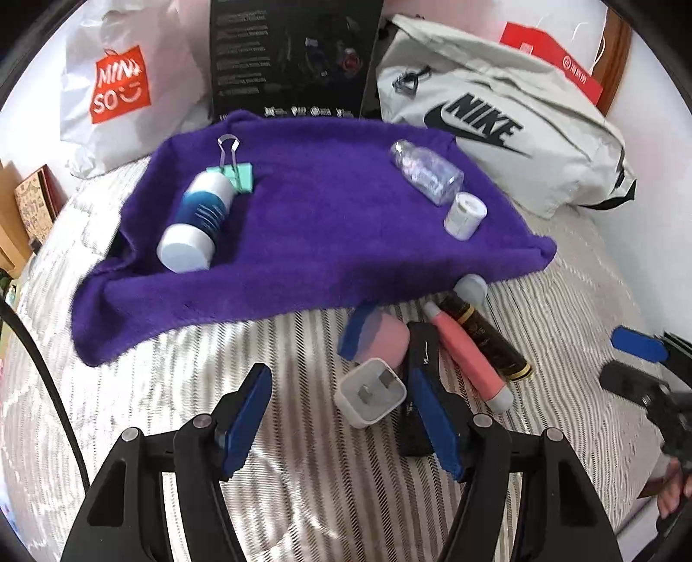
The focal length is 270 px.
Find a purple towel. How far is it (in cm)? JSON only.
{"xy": [303, 242], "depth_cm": 18.4}
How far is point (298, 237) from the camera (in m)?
0.186
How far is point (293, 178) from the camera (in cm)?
22.3
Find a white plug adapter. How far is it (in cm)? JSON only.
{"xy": [373, 391], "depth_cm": 11.5}
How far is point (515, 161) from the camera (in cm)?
23.8
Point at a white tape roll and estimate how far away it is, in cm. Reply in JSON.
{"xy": [465, 216], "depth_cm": 19.1}
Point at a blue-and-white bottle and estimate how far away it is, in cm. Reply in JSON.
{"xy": [195, 225], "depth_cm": 14.0}
